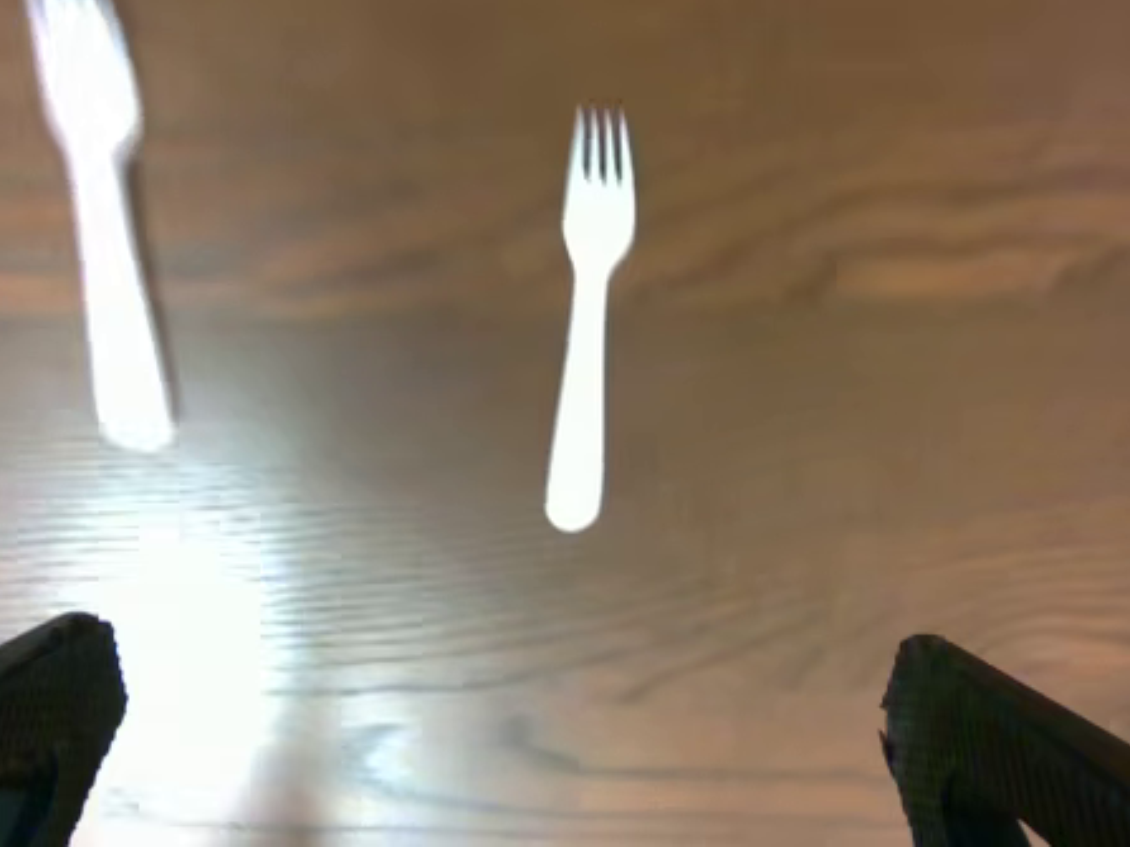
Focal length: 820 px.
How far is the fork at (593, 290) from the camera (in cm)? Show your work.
True size ≈ 16.3 cm
Edges: (579, 530), (605, 109)
Size in the image = √((605 - 579)² + (530 - 109)²) = 422 px
Depth = focal length · true size / size in the image = 820 · 16.3 / 422 = 31.7 cm
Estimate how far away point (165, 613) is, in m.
0.328
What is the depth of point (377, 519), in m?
0.326
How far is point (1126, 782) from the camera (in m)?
0.063
